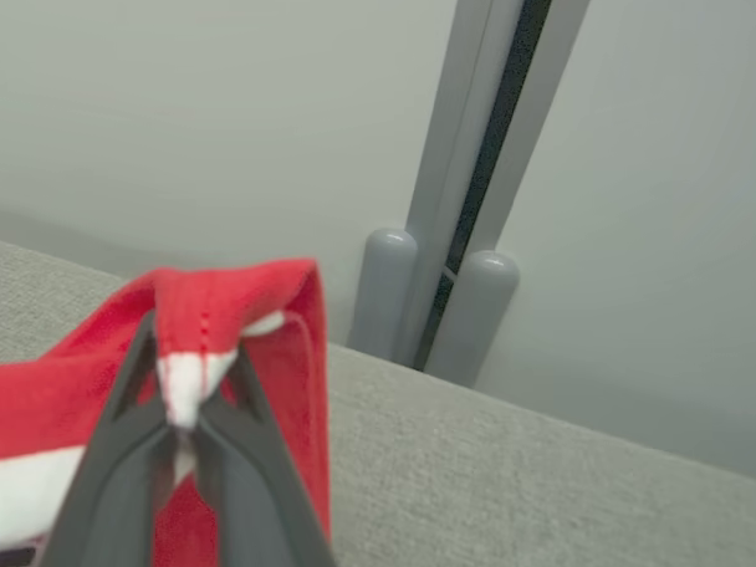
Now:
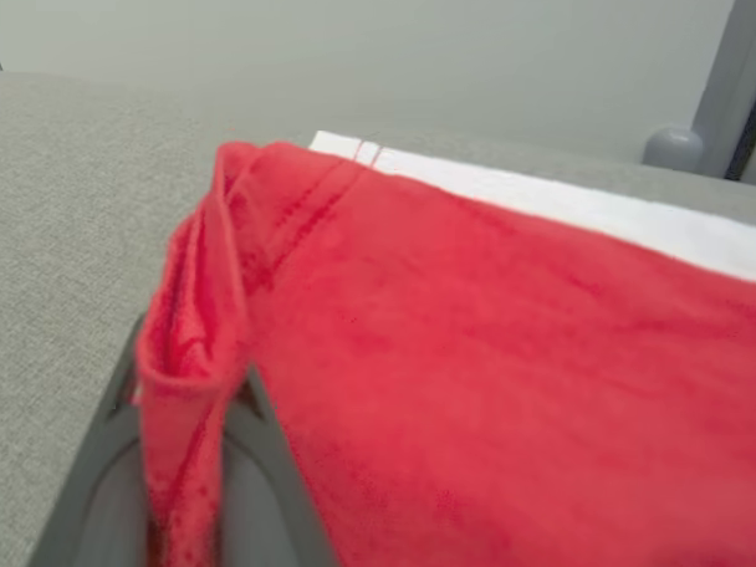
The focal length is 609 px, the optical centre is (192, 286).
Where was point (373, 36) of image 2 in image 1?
[101, 108]
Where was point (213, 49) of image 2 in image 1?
out of view
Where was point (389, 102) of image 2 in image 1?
[127, 178]
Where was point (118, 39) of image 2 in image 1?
out of view
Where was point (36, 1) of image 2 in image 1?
out of view
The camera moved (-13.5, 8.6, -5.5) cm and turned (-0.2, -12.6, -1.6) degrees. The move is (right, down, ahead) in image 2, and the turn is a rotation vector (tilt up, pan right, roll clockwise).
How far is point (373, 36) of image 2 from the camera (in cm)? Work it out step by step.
Same point in image 1: (101, 108)
Lens distortion: small
With the camera's turn undone = (101, 108) rotated by (0.2, 12.6, 1.6) degrees = (241, 106)
Disparity in x = 241 - 373 = -132 px
Pixels from centre = 241 - 192 = 49 px
Depth = (focal length · move right - pixels from centre · move ahead) / disparity = (609 · (-13.5) - 49 · (-5.5)) / (-132) = (-8221.5 - (-269.5)) / (-132) = -7952 / (-132) = 60.2 cm
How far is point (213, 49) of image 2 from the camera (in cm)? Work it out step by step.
Same point in image 1: out of view, so can't triangulate
Estimated depth ≈ 74.0 cm
